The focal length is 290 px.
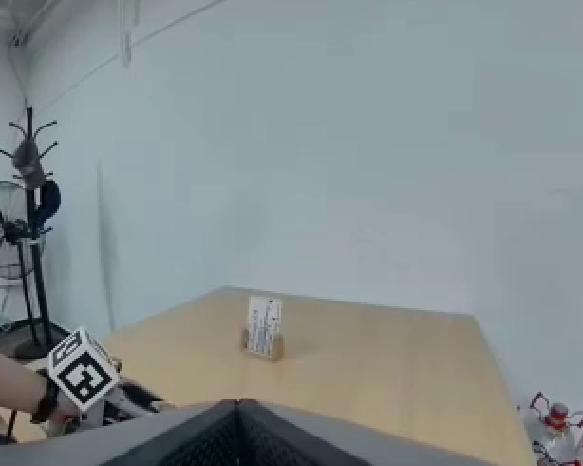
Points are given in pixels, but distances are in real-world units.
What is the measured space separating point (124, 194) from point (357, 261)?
1360 millimetres

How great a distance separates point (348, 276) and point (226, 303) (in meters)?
0.47

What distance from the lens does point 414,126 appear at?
974 millimetres

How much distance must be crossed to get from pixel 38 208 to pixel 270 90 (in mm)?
1401

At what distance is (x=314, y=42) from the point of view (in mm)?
1064

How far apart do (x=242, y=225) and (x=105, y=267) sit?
3.738 feet

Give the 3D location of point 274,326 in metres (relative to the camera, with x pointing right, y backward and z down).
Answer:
(-0.037, -0.655, 0.219)

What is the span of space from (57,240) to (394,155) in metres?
2.48

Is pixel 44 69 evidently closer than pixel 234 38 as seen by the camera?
No

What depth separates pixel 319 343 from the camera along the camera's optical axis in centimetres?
74.2

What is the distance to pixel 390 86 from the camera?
98.7cm

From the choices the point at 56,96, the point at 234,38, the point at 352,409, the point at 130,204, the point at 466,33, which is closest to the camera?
the point at 352,409

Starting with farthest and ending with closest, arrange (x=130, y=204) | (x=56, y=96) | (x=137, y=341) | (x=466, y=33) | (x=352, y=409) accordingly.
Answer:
(x=56, y=96) > (x=130, y=204) > (x=466, y=33) > (x=137, y=341) > (x=352, y=409)

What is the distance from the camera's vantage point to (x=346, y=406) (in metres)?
0.48

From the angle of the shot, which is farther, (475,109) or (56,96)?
(56,96)

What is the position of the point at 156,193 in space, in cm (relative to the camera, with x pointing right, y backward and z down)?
(-71.4, -142.4, -22.5)

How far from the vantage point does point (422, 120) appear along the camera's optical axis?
3.157ft

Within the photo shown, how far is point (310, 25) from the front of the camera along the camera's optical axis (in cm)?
106.2

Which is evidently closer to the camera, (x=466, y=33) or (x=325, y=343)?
(x=325, y=343)

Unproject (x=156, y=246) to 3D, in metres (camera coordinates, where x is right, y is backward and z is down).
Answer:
(-0.736, -1.459, 0.066)

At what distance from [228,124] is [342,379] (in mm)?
1103

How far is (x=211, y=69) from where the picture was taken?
4.075 ft

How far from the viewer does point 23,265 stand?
67.64 inches
